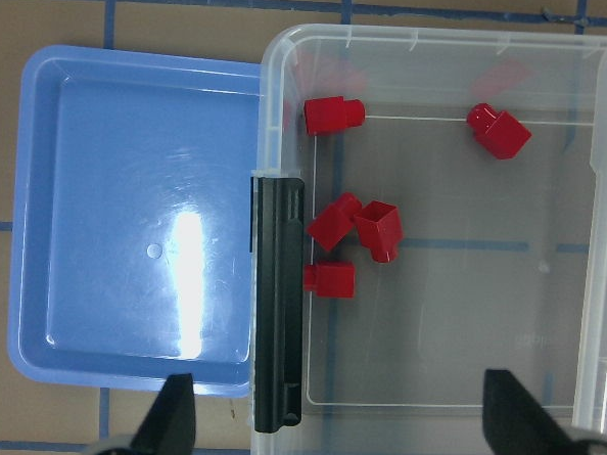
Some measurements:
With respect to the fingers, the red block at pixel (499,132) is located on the right.
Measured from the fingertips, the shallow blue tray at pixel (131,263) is 0.383 m away.
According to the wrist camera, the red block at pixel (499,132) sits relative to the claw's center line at 0.100 m up.
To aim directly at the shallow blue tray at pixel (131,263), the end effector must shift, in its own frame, down.
